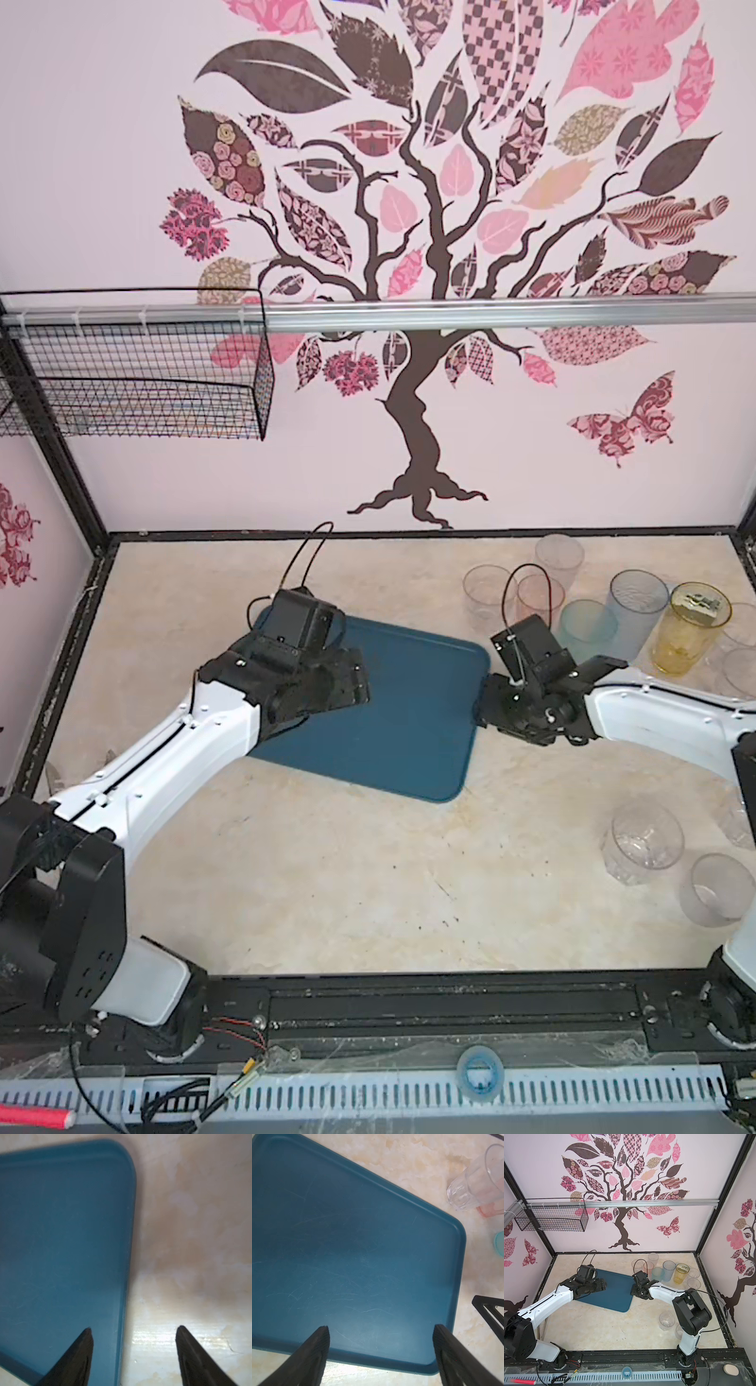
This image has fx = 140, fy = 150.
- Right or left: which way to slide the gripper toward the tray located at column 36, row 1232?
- left
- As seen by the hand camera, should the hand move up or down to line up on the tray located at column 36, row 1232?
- up
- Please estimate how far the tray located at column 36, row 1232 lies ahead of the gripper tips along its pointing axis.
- 10 cm
